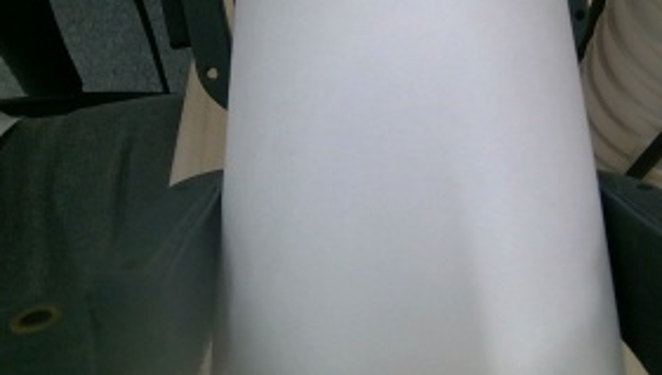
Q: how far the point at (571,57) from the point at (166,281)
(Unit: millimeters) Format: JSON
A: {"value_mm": 75}
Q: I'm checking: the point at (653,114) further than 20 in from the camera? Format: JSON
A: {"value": false}
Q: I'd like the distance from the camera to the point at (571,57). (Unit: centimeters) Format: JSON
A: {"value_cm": 8.7}
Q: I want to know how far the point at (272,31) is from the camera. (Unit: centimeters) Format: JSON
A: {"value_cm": 8.5}
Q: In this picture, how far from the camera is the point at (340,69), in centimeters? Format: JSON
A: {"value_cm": 7.7}
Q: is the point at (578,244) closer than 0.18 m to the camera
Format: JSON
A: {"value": true}
